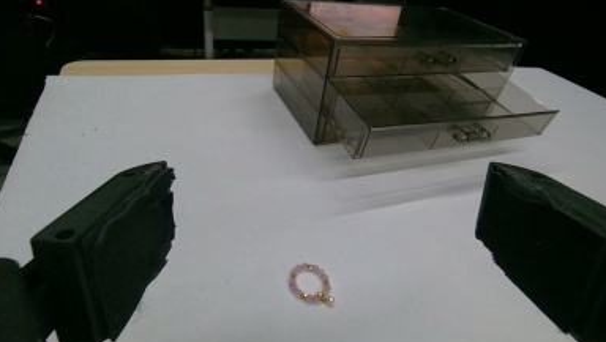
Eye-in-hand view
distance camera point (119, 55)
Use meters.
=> ~1.419 meters.
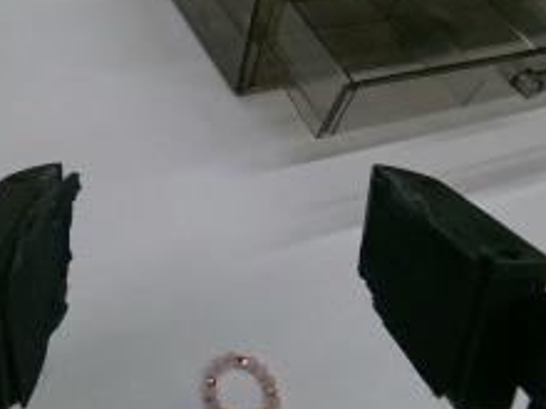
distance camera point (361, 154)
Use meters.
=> ~0.282 meters.
